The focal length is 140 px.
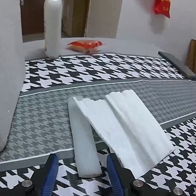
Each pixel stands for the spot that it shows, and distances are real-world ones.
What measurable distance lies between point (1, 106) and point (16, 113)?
4.6 centimetres

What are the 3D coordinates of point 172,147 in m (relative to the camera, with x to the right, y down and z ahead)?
(0.100, 0.060, 0.156)

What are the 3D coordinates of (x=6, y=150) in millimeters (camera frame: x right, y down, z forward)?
(-99, 53, 118)

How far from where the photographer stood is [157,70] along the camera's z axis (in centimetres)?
34.5

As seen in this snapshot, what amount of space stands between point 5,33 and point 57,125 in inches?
5.02

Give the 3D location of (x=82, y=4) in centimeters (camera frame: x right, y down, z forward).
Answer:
(-22.8, -181.5, 220.5)

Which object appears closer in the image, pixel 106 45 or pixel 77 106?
pixel 77 106

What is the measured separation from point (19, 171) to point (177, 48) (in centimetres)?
215.1

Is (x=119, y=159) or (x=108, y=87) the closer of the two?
(x=119, y=159)

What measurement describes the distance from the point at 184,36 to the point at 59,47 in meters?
2.032

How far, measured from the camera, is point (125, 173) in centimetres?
8.4

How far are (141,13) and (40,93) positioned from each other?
1434 millimetres

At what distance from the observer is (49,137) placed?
0.141 meters

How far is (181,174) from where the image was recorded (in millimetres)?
129

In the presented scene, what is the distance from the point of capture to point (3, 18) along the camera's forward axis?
0.343ft

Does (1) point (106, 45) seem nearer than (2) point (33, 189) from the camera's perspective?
No

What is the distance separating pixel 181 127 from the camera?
19.1cm

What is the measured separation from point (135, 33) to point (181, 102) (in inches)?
51.79

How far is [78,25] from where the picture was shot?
2484mm

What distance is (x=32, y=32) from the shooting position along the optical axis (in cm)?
307.6

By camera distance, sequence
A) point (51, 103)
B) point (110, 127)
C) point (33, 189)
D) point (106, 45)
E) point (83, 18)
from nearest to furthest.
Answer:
point (33, 189) → point (110, 127) → point (51, 103) → point (106, 45) → point (83, 18)

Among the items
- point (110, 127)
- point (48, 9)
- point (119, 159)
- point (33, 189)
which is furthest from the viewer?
point (48, 9)

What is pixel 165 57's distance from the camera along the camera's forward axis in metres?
0.434
